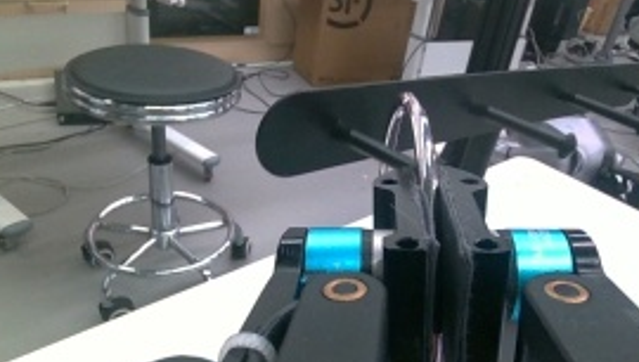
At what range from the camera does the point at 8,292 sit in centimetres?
119.0

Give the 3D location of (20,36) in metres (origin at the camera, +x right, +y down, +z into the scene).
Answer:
(-0.792, -0.384, 1.495)

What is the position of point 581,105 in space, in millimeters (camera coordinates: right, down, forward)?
(116, -34, 216)

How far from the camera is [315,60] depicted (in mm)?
2551

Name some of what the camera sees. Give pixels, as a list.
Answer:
- thin ring (420, 133)

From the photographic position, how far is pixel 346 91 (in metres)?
0.146

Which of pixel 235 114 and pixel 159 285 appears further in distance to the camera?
pixel 235 114

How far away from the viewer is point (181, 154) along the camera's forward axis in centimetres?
174.5

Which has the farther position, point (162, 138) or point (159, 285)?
point (159, 285)

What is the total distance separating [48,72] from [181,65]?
136.3 centimetres

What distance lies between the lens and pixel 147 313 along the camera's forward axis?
351 mm

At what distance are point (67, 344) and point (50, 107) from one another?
1.895 metres

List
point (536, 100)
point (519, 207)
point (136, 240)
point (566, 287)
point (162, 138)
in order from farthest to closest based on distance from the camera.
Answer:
point (136, 240)
point (162, 138)
point (519, 207)
point (536, 100)
point (566, 287)

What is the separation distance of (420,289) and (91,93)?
957mm

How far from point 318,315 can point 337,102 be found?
0.087 m

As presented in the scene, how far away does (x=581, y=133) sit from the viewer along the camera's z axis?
1844 millimetres

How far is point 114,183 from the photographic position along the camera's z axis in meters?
1.609

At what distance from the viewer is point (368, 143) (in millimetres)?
138
